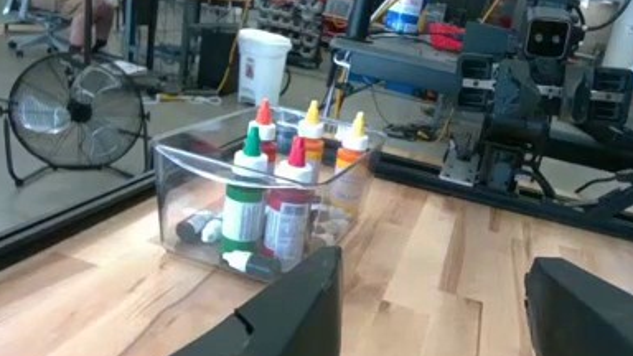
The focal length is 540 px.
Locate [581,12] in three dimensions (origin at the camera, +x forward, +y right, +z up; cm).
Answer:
(53.0, 27.9, 17.5)

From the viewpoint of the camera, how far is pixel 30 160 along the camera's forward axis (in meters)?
2.76

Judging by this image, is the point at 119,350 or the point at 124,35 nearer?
the point at 119,350

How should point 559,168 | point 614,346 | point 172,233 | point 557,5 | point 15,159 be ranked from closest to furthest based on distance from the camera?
point 614,346 < point 172,233 < point 557,5 < point 559,168 < point 15,159

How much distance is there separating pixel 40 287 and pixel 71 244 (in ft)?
0.22

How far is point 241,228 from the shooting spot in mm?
432

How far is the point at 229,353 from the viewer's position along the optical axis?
0.07 meters

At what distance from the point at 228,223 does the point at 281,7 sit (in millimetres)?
3999

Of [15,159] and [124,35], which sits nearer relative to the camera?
[15,159]

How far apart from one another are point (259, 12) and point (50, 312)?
13.582 ft

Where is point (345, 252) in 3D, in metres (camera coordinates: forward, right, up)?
(0.494, 0.028, -0.069)

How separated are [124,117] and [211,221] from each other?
2.54 meters

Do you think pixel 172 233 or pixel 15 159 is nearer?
pixel 172 233

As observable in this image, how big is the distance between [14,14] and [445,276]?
4072 mm

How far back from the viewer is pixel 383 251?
50.6 cm

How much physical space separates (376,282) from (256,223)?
11.1 centimetres

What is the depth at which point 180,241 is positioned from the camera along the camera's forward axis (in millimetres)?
459

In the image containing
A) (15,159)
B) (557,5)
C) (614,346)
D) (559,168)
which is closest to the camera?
(614,346)

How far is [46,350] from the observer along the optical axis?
1.063ft

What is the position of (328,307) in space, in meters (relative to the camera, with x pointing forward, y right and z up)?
(0.088, 0.002, -0.021)

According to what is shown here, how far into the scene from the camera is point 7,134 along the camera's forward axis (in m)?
2.65

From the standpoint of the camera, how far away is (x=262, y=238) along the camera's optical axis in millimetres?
443

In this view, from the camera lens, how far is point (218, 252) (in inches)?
17.63
